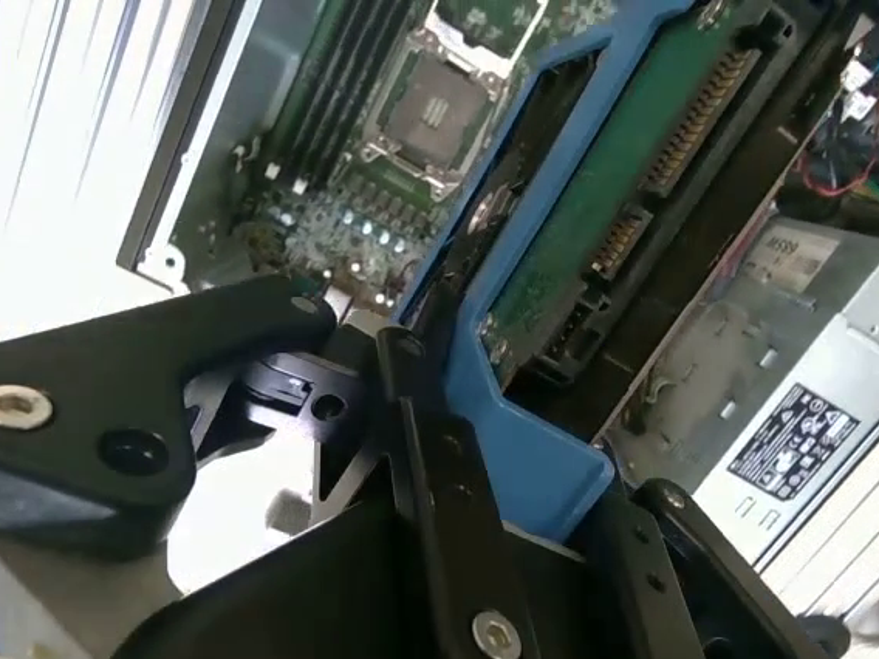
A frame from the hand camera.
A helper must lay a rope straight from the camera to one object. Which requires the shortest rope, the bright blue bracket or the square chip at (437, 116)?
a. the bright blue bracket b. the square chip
a
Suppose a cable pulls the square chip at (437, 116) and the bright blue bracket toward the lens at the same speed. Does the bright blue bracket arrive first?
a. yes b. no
a
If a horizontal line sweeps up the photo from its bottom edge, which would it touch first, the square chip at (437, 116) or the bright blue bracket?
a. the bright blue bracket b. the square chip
a
